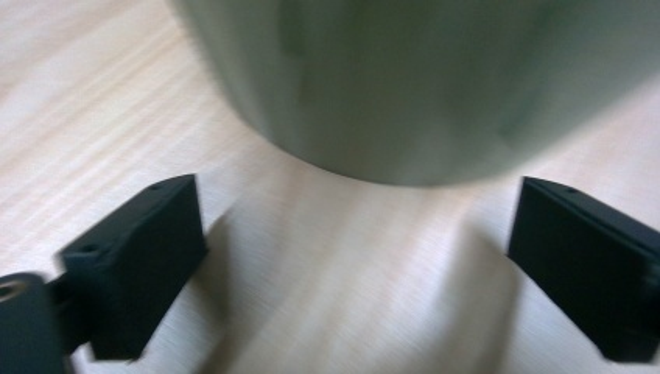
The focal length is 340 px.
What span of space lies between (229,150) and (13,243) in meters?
0.067

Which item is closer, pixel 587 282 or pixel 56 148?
pixel 587 282

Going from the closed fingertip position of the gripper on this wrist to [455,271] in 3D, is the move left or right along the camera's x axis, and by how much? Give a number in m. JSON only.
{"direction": "right", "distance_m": 0.026}

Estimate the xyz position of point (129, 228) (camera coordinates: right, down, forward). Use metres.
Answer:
(-0.038, 0.008, 0.064)

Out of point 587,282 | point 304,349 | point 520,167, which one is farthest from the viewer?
point 520,167

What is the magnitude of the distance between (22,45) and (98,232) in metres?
0.120

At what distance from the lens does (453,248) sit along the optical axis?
0.100 m

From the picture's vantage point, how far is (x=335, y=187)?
0.107 m

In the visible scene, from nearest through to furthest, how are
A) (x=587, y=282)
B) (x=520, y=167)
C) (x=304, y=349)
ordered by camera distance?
(x=587, y=282), (x=304, y=349), (x=520, y=167)

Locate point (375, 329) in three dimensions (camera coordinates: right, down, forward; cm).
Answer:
(1.2, 3.8, 9.0)

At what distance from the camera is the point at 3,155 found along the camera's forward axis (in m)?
0.110

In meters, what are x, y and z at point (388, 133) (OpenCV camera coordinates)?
(0.013, -0.013, 0.078)

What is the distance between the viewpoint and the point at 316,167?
4.32 inches

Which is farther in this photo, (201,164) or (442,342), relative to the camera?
(201,164)

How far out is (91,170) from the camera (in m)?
0.108

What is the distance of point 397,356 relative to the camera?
0.087 metres

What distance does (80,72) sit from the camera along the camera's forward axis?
0.412 feet

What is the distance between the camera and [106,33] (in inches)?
5.32

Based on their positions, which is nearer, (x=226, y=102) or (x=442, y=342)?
(x=442, y=342)

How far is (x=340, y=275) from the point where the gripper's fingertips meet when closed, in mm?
29

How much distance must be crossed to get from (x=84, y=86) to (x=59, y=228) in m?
0.055

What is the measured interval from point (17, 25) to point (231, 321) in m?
0.149

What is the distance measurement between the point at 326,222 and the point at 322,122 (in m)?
0.033

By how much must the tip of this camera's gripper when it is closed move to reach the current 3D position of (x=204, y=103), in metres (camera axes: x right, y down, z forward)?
(-0.055, -0.032, 0.009)

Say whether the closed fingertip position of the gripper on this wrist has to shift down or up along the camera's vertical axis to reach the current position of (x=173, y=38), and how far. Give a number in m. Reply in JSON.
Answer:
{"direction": "up", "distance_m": 0.062}

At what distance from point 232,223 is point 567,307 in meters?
0.086

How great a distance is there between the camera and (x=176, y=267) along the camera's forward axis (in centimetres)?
7.6
